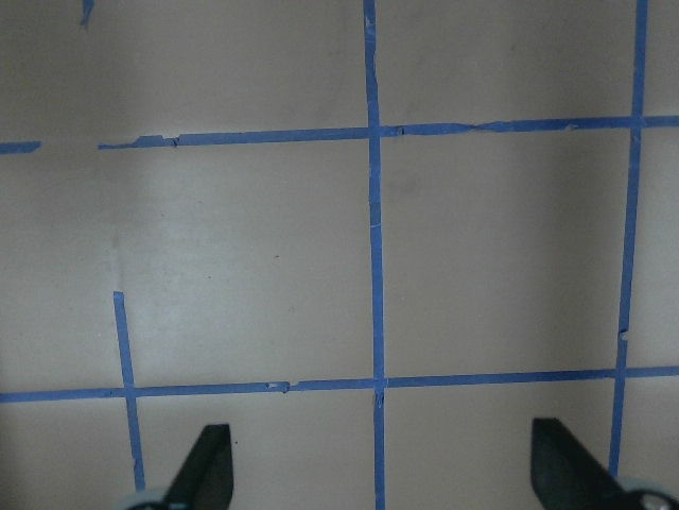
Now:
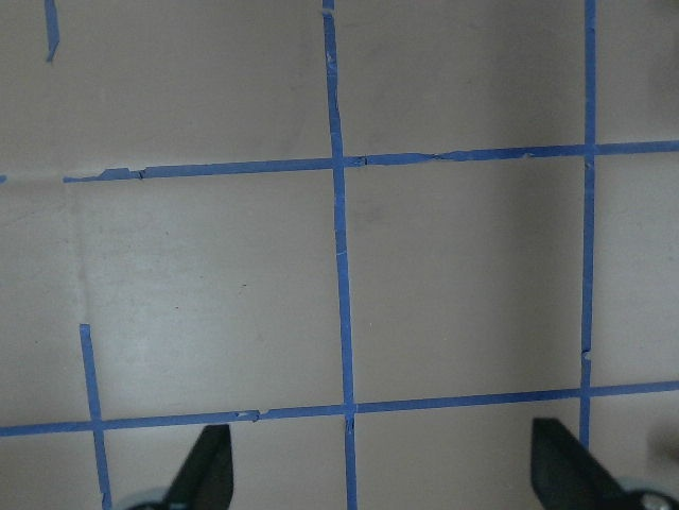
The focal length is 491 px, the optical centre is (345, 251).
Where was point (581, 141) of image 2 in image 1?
[628, 113]
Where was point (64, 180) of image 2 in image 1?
[99, 146]
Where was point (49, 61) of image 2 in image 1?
[83, 24]
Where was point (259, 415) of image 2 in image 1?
[289, 387]
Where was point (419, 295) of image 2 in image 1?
[454, 270]
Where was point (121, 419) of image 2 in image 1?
[153, 386]
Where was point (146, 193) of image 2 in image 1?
[180, 162]
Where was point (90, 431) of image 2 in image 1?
[123, 398]
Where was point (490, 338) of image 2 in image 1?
[525, 315]
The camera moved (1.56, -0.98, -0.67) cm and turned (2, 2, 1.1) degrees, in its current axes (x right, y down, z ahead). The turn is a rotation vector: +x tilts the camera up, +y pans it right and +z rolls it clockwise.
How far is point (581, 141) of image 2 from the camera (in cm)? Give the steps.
Match in image 1: (628, 113)
Lens distortion: small
Without the rotation = (628, 113) rotated by (-2, -2, -1.1) degrees = (601, 129)
Disparity in x = 601 − 581 = 20 px
Pixels from centre = 601 − 345 = 256 px
Depth = (focal length × move right − pixels from centre × move ahead) / disparity = (491 × 1.56 − 256 × (-0.67)) / 20 = (765.96 − (-171.52)) / 20 = 937.48 / 20 = 46.9 cm
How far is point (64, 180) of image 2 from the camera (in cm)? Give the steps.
Match in image 1: (99, 146)
Lens distortion: small
Without the rotation = (99, 146) rotated by (-2, -2, -1.1) degrees = (77, 167)
Disparity in x = 77 − 64 = 13 px
Pixels from centre = 77 − 345 = -268 px
Depth = (focal length × move right − pixels from centre × move ahead) / disparity = (491 × 1.56 − (-268) × (-0.67)) / 13 = (765.96 − 179.56) / 13 = 586.4 / 13 = 45.1 cm
